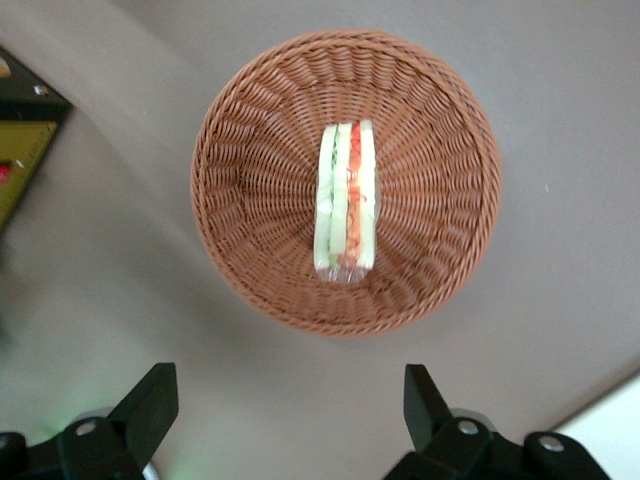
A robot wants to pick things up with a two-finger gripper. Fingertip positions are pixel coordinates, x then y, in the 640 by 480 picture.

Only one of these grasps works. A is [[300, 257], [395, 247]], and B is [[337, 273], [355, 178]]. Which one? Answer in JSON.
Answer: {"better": "A", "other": "slips"}

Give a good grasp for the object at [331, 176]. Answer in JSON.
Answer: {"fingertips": [[297, 229], [396, 226]]}

